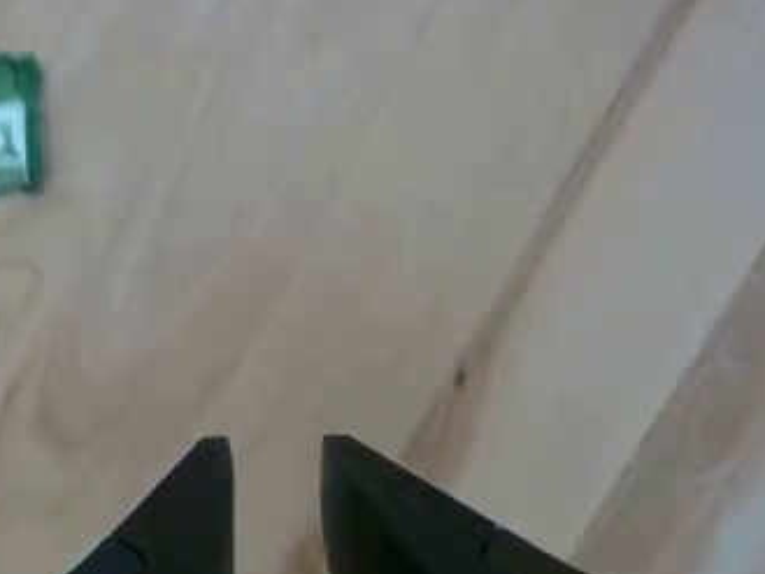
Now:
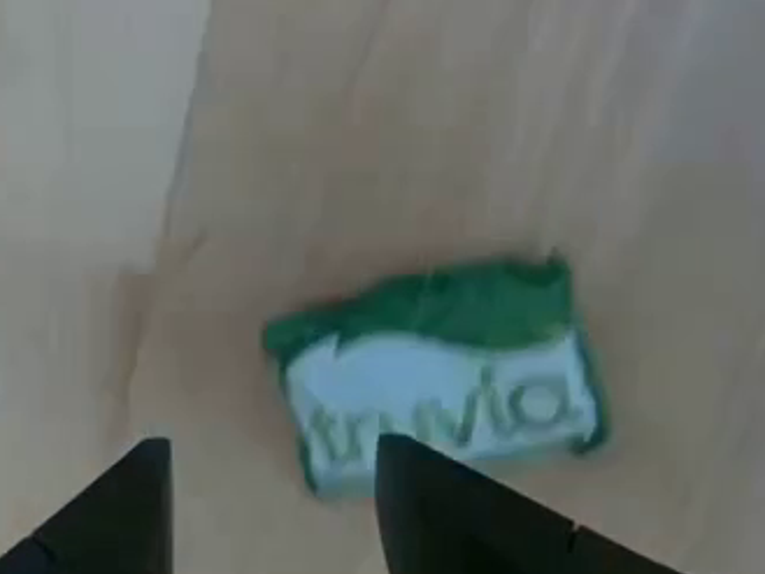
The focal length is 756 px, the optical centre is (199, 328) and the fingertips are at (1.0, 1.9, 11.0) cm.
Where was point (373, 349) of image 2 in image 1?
out of view
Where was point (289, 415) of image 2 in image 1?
out of view
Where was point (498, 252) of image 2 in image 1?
[4, 49]
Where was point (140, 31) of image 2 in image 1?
out of view
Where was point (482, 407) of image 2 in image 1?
out of view
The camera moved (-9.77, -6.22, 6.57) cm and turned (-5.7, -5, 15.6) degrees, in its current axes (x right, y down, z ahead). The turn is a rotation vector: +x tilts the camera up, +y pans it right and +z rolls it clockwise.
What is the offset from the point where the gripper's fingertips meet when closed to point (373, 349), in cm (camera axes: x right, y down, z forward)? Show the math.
Match in image 1: out of view, so can't triangulate
Estimated depth ≈ 11.8 cm
Right of the camera = (x − centre x) × depth / focal length = (373 − 199) × 11.8 / 756 = 2.7 cm
Down from the camera = (y − centre y) × depth / focal length = (349 − 328) × 11.8 / 756 = 0.3 cm
From the fingertips = (right, down, depth) − fingertips = (2.7, 0.3, 11.8) − (1.0, 1.9, 11.0) = (1.7, -1.6, 0.8) cm
Between the fingers? maybe
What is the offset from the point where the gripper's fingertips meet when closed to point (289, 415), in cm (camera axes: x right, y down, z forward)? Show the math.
Match in image 1: out of view, so can't triangulate
Estimated depth ≈ 12.8 cm
Right of the camera = (x − centre x) × depth / focal length = (289 − 199) × 12.8 / 756 = 1.5 cm
Down from the camera = (y − centre y) × depth / focal length = (415 − 328) × 12.8 / 756 = 1.5 cm
From the fingertips = (right, down, depth) − fingertips = (1.5, 1.5, 12.8) − (1.0, 1.9, 11.0) = (0.5, -0.4, 1.8) cm
Between the fingers? no
